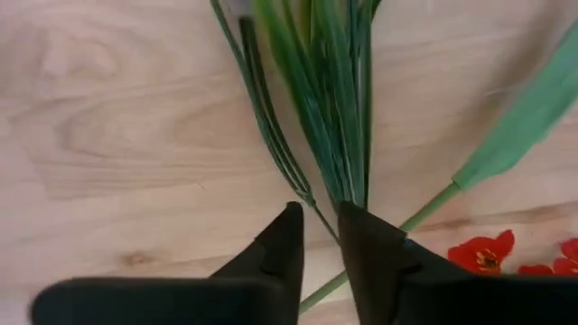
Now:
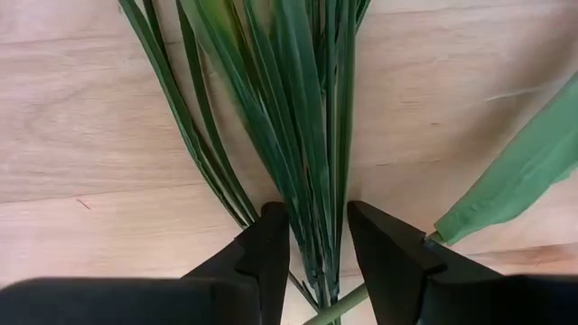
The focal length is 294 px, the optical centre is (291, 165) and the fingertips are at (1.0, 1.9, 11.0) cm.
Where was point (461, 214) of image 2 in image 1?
[470, 167]
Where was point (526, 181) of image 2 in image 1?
[515, 143]
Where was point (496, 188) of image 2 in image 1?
[494, 148]
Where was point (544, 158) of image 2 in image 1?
[524, 128]
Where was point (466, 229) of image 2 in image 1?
[476, 178]
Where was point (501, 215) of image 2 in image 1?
[499, 167]
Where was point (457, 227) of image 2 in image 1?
[469, 176]
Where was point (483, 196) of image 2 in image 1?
[485, 154]
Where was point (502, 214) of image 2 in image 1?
[500, 166]
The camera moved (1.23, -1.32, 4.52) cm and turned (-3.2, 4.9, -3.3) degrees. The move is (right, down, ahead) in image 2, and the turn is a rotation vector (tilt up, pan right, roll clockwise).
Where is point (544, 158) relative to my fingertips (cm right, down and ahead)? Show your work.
Same point in image 1: (524, 128)
Lens distortion: small
Corrected for the turn = (524, 128) rotated by (3.2, -4.9, 3.3) degrees = (489, 126)
Disparity in x = 489 − 544 = -55 px
Pixels from centre = 489 − 291 = 198 px
Depth = (focal length × move right − pixels from centre × move ahead) / disparity = (294 × 1.23 − 198 × 4.52) / (-55) = (361.62 − 894.96) / (-55) = -533.34 / (-55) = 9.7 cm
Right of the camera ≈ 8.5 cm
Down from the camera ≈ -0.2 cm
Offset = (right, down, depth) − fingertips = (8.5, -0.2, 9.7) − (1.0, 1.9, 11.0) = (7.5, -2.1, -1.3) cm
Between the fingers? no
